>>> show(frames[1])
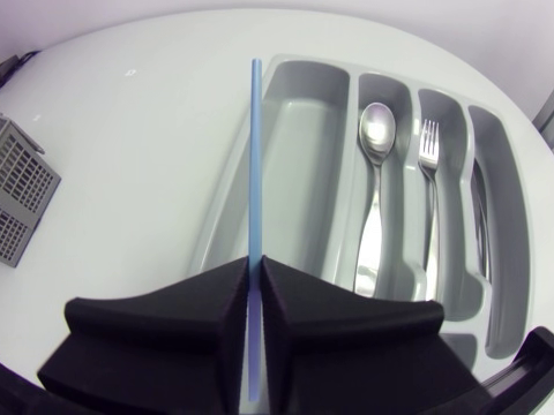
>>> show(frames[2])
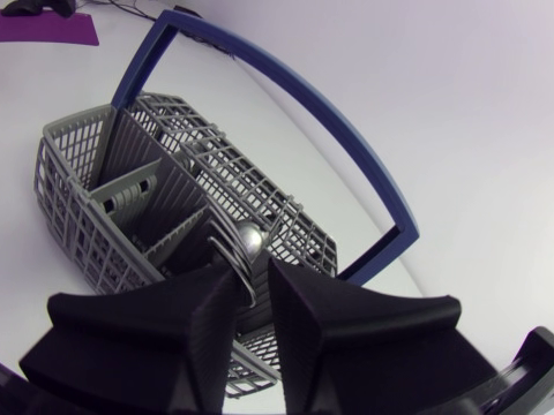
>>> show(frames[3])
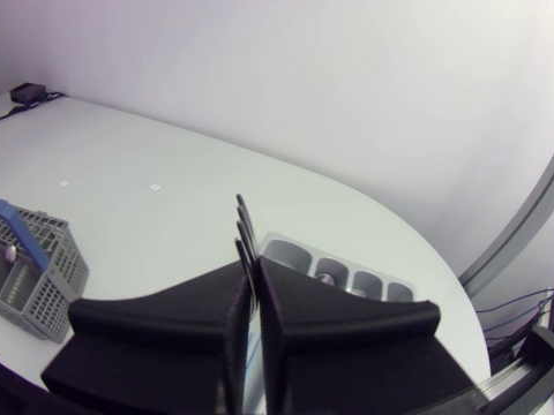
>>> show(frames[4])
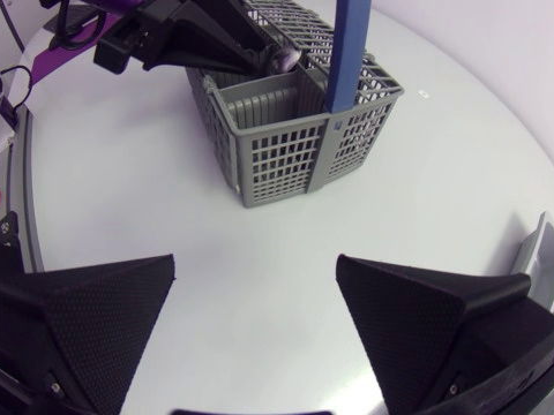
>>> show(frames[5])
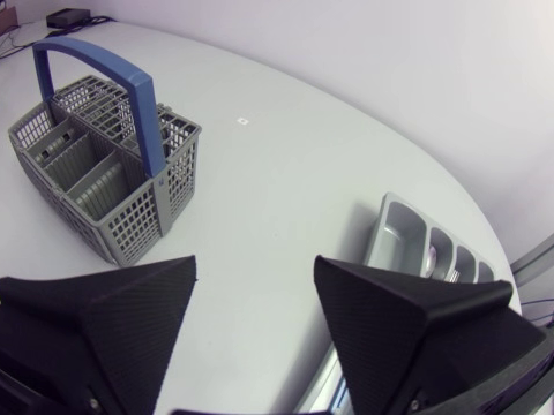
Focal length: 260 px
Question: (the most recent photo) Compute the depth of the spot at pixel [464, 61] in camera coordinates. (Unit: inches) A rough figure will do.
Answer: 16 inches

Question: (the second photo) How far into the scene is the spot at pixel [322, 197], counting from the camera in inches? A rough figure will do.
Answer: 23 inches

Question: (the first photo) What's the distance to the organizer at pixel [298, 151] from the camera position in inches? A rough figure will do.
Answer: 10 inches

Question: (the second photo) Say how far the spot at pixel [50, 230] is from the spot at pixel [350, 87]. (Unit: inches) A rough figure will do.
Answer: 30 inches

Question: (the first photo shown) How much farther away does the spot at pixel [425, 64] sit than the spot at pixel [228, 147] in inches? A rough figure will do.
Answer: 3 inches

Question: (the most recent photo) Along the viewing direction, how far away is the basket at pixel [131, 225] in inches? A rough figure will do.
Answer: 9 inches

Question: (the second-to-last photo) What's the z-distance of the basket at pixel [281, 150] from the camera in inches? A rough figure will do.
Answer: 8 inches

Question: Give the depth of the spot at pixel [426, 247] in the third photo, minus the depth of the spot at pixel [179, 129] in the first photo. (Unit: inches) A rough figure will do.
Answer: 12 inches

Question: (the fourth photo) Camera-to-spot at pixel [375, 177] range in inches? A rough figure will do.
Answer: 11 inches

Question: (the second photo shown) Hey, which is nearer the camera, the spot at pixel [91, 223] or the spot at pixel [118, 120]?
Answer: The spot at pixel [91, 223]

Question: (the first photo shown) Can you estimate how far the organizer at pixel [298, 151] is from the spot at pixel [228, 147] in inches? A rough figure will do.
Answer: 3 inches

